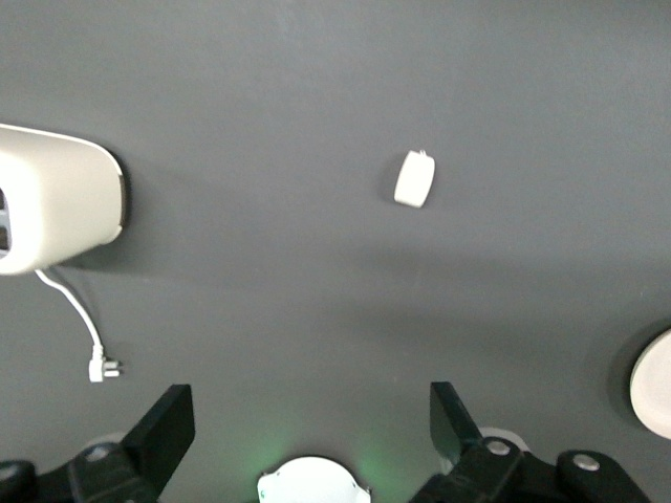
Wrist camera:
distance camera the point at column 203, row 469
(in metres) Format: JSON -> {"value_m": 0.665}
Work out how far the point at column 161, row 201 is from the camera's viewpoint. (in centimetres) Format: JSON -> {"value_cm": 53.5}
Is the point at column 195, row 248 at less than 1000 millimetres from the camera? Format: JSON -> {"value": true}
